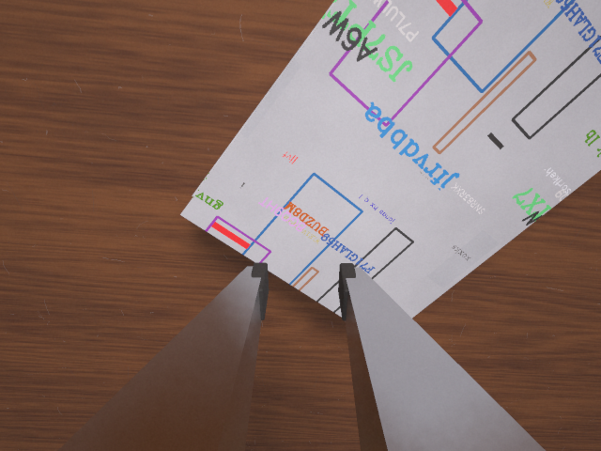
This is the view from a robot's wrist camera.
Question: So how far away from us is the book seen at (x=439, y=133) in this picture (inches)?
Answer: around 6.5 in

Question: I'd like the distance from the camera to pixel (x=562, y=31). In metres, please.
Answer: around 0.146 m

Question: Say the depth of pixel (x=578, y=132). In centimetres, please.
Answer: around 16.6 cm

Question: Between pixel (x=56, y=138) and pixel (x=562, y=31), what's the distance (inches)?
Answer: around 9.7 in

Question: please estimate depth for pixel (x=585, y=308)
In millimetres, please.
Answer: around 254 mm

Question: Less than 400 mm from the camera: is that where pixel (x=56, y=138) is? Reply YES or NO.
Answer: YES

